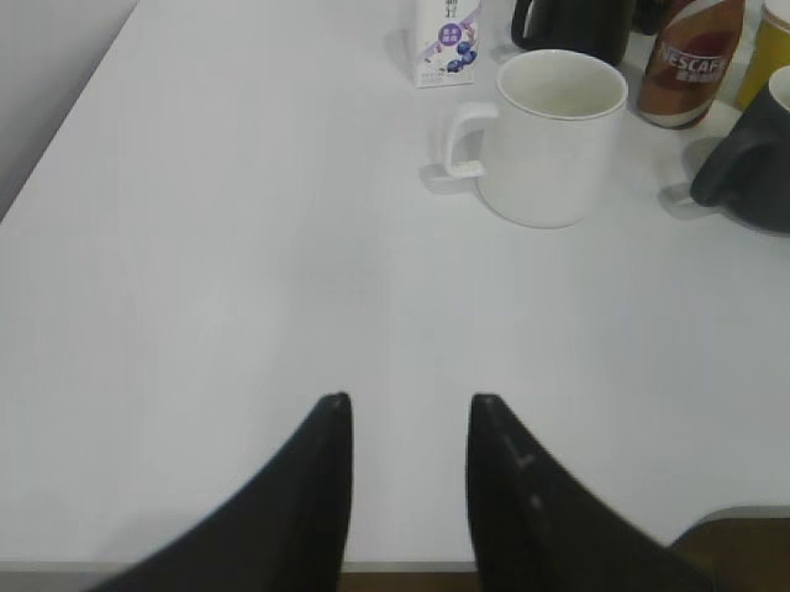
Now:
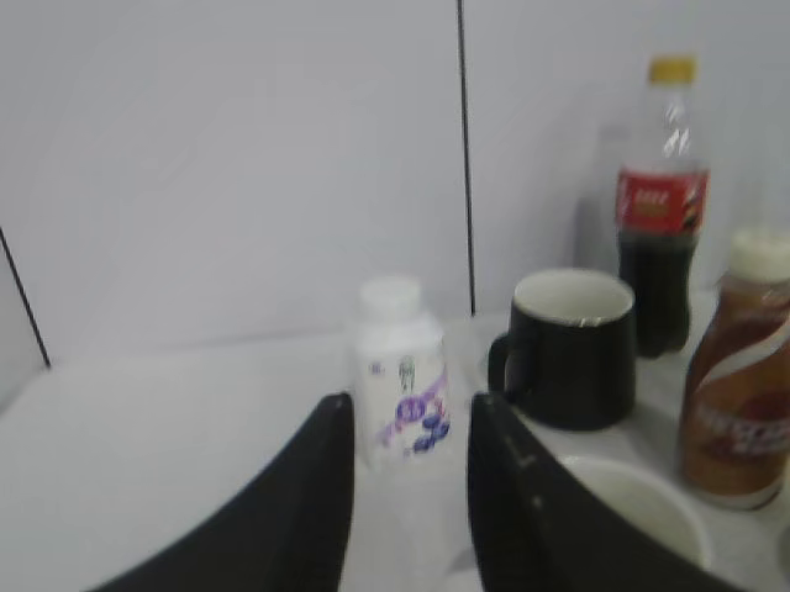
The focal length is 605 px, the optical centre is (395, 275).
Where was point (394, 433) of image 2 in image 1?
[435, 53]
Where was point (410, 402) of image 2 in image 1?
[450, 28]
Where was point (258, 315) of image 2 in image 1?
out of view
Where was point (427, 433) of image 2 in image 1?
[459, 58]
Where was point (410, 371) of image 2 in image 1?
[454, 2]
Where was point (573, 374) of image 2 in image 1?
[578, 25]
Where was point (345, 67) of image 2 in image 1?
out of view
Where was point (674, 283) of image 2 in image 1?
out of view
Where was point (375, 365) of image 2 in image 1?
out of view
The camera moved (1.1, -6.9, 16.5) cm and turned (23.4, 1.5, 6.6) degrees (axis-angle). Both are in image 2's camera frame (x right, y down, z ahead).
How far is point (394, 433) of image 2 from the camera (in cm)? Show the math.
Match in image 1: (435, 53)
Lens distortion: small
With the camera's turn undone = (435, 53) rotated by (-23.4, -1.5, -6.6) degrees = (407, 307)
Disparity in y = 307 - 433 = -126 px
Pixels from centre = 307 - 275 = 32 px
Depth = (focal length * move down - pixels from centre * move ahead) / disparity = (605 * (-6.9) - 32 * 16.5) / (-126) = (-4174.5 - 528) / (-126) = -4702.5 / (-126) = 37.3 cm
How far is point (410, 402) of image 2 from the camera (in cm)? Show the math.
Match in image 1: (450, 28)
Lens distortion: small
With the camera's turn undone = (450, 28) rotated by (-23.4, -1.5, -6.6) degrees = (418, 284)
Disparity in y = 284 - 402 = -118 px
Pixels from centre = 284 - 275 = 9 px
Depth = (focal length * move down - pixels from centre * move ahead) / disparity = (605 * (-6.9) - 9 * 16.5) / (-118) = (-4174.5 - 148.5) / (-118) = -4323 / (-118) = 36.6 cm
